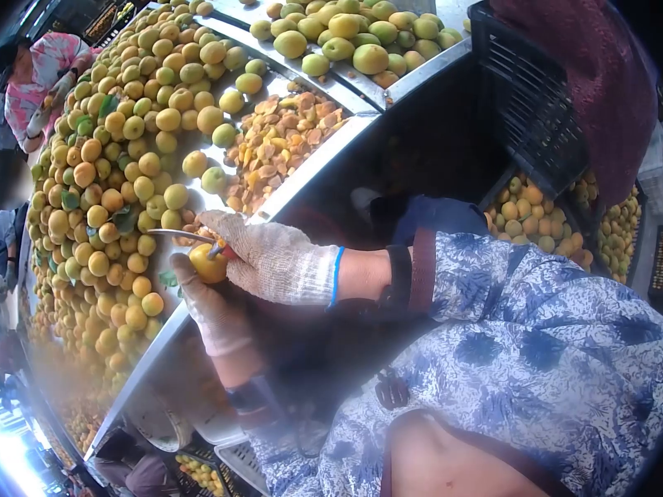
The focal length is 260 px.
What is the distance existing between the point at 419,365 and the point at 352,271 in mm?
126

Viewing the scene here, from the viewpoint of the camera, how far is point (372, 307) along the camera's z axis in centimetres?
27.4

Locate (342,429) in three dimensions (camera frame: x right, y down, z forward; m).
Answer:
(0.015, 0.196, 0.227)

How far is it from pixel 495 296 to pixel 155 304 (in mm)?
526

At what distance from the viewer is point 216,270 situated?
0.844 feet

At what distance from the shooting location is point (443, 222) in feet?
0.91

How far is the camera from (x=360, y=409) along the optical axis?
23.4 centimetres

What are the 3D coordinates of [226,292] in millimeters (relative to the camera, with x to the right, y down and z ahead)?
(-128, 54, 290)

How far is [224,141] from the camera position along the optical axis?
1.209 feet

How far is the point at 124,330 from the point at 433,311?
1.719 ft

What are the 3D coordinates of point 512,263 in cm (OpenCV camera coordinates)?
(17.5, 1.3, 20.1)

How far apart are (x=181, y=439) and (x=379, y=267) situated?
79.8 cm

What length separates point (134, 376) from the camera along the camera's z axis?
0.38m

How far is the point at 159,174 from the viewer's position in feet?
1.23

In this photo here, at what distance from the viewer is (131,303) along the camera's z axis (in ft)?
1.27

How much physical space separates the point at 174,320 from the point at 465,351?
1.392 ft

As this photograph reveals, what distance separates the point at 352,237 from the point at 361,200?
11.5 cm

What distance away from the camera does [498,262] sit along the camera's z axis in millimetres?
208

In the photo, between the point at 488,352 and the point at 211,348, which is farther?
the point at 211,348

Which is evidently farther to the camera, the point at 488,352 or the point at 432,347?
the point at 432,347
